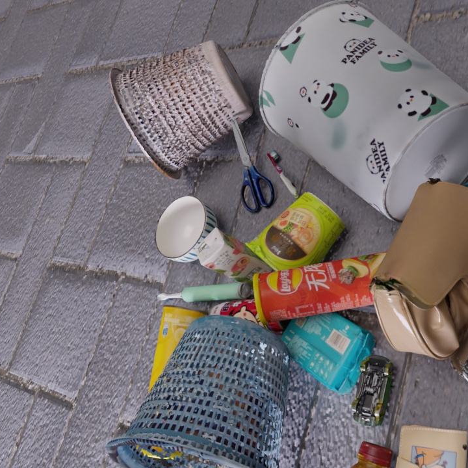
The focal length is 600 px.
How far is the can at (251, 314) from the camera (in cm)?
91.7
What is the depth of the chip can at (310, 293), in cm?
79.9
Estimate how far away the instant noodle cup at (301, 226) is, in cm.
89.3
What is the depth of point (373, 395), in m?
0.757
